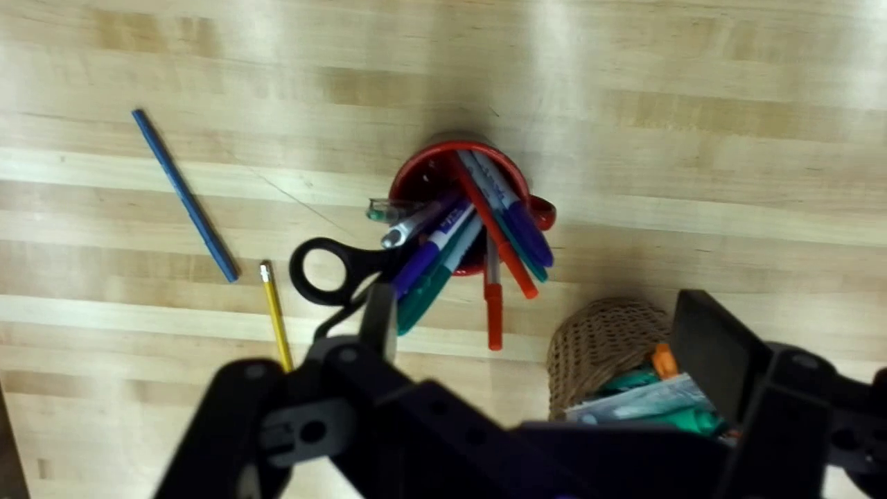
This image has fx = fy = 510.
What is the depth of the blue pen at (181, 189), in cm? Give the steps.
Physical span ~ 14.8 cm
Opposite edges: (134, 110), (235, 280)
Span in pixels = sqrt((235 - 134)**2 + (280 - 110)**2) = 198 px
Distance = focal length * physical span / span in pixels = 510 * 14.8 / 198 = 38.1 cm
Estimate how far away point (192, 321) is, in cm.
44.7
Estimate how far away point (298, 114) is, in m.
0.382
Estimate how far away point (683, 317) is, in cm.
15.4
